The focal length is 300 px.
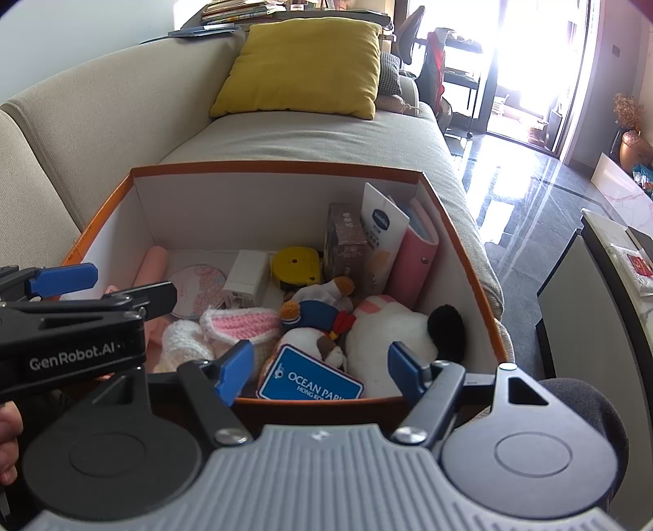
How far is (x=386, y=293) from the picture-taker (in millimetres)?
287

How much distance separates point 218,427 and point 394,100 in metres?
0.972

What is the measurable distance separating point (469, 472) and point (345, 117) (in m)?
0.767

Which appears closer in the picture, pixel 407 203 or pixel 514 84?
pixel 407 203

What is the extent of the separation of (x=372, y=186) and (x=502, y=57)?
2.444 metres

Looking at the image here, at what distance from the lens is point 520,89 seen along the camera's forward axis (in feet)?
7.514

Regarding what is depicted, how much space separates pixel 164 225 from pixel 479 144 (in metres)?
2.290

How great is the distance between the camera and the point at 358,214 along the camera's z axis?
0.273 metres

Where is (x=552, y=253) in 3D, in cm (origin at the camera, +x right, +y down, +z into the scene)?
(100.9, -9.7, 104.7)

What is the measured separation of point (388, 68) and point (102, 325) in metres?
1.003

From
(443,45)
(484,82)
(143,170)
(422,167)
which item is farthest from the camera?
(484,82)

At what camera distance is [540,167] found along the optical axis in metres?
1.757

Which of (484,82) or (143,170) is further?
(484,82)

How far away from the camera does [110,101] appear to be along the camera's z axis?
42.2 cm

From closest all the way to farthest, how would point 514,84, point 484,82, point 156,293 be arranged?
point 156,293 → point 484,82 → point 514,84

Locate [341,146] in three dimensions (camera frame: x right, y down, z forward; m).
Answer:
(0.037, -0.245, 0.542)

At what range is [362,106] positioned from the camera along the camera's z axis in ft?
2.213

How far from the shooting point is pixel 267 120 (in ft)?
2.145

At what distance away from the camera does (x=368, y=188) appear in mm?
264

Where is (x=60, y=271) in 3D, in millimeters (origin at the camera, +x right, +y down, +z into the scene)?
(-177, -3, 149)

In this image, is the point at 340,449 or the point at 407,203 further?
the point at 407,203

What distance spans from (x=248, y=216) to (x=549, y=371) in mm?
832

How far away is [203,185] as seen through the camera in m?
0.276
